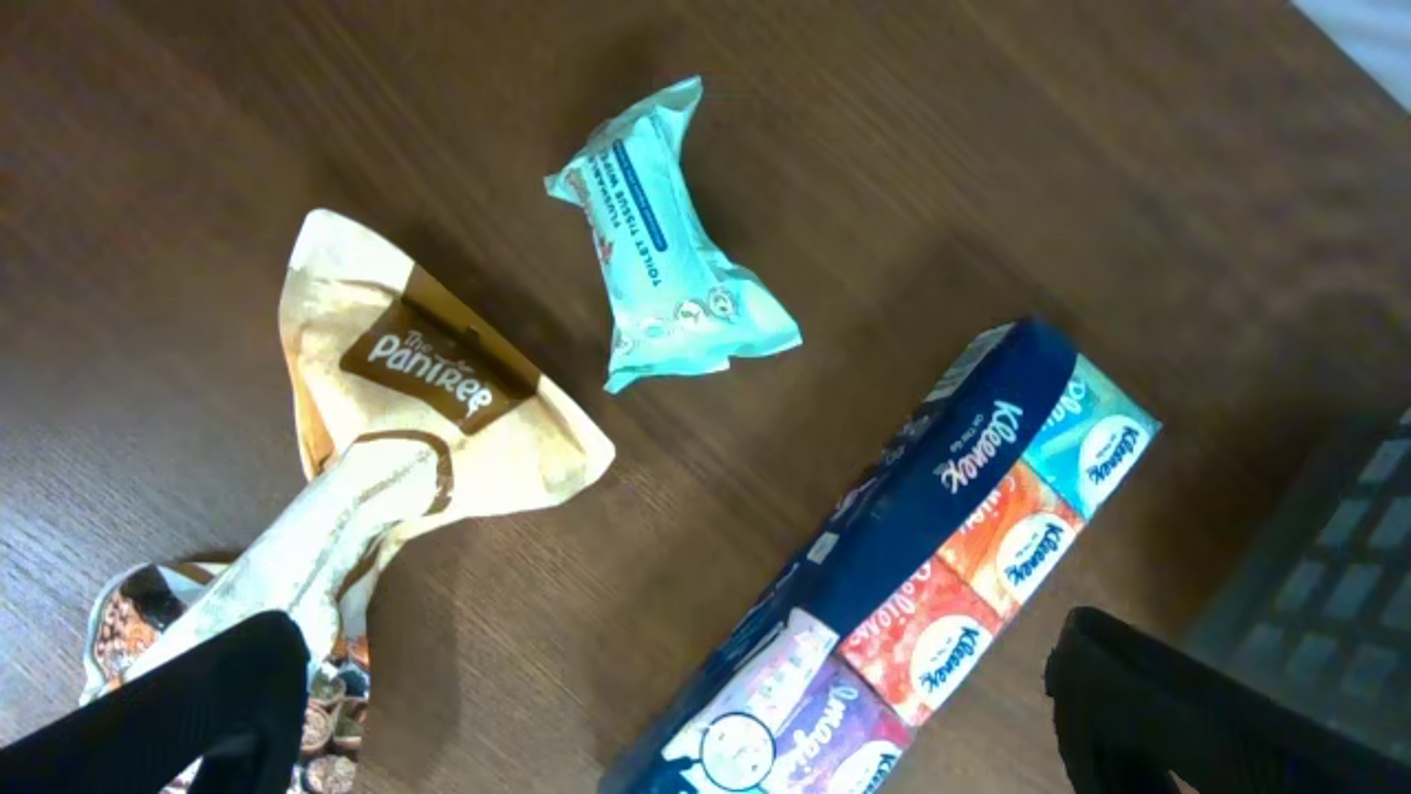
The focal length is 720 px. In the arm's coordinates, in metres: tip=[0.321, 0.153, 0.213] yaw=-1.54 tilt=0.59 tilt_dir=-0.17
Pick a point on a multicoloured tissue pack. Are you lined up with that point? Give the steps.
Multicoloured tissue pack: at (860, 640)
Where the gripper would land: (635, 534)
Gap right in the image ≈ 0.082 m
Gap up in the image ≈ -0.035 m
Image right, in the arm's axes = (cos(yaw), sin(yaw)) = (cos(-1.54), sin(-1.54)) = (0.031, -1.000)
Image up, in the arm's axes = (-sin(yaw), cos(yaw)) = (1.000, 0.031)
Move = gap right × image right + gap up × image up = 0.082 × (0.031, -1.000) + (-0.035) × (1.000, 0.031) = (-0.032, -0.083) m
Goal = tip + move = (0.321, 0.153) + (-0.032, -0.083) = (0.289, 0.070) m
Length of the move = √((-0.032)² + (-0.083)²) = 0.089 m
Lined up (within 0.02 m)? 0.089 ≥ 0.02, so no
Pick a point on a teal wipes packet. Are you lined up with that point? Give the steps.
Teal wipes packet: at (697, 316)
Where the gripper would land: (635, 534)
Gap right in the image ≈ 0.021 m
Gap up in the image ≈ 0.088 m
Image right, in the arm's axes = (cos(yaw), sin(yaw)) = (cos(-1.54), sin(-1.54)) = (0.031, -1.000)
Image up, in the arm's axes = (-sin(yaw), cos(yaw)) = (1.000, 0.031)
Move = gap right × image right + gap up × image up = 0.021 × (0.031, -1.000) + 0.088 × (1.000, 0.031) = (0.089, -0.018) m
Goal = tip + move = (0.321, 0.153) + (0.089, -0.018) = (0.410, 0.135) m
Length of the move = √(0.089² + (-0.018)²) = 0.091 m
Lined up (within 0.02 m)? 0.091 ≥ 0.02, so no
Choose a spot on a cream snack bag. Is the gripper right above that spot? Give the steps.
Cream snack bag: at (448, 440)
Where the gripper would land: (635, 534)
Gap right in the image ≈ -0.073 m
Gap up in the image ≈ 0.038 m
Image right, in the arm's axes = (cos(yaw), sin(yaw)) = (cos(-1.54), sin(-1.54)) = (0.031, -1.000)
Image up, in the arm's axes = (-sin(yaw), cos(yaw)) = (1.000, 0.031)
Move = gap right × image right + gap up × image up = -0.073 × (0.031, -1.000) + 0.038 × (1.000, 0.031) = (0.036, 0.074) m
Goal = tip + move = (0.321, 0.153) + (0.036, 0.074) = (0.357, 0.227) m
Length of the move = √(0.036² + 0.074²) = 0.082 m
Lined up (within 0.02 m)? 0.082 ≥ 0.02, so no
